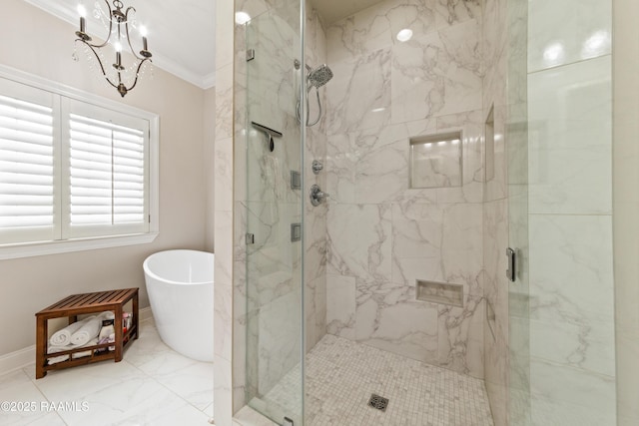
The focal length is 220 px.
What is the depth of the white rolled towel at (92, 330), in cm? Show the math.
Edge pixels: (73, 345), (111, 311)
Physical size ≈ 36.8 cm
Size in pixels = √((111 - 73)² + (345 - 311)²) = 51 px
Distance = focal length × physical size / size in pixels = 220 × 36.8 / 51 = 158.7 cm
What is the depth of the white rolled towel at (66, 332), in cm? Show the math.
Edge pixels: (49, 342), (84, 323)
Physical size ≈ 27.4 cm
Size in pixels = √((84 - 49)² + (342 - 323)²) = 40 px
Distance = focal length × physical size / size in pixels = 220 × 27.4 / 40 = 150.7 cm
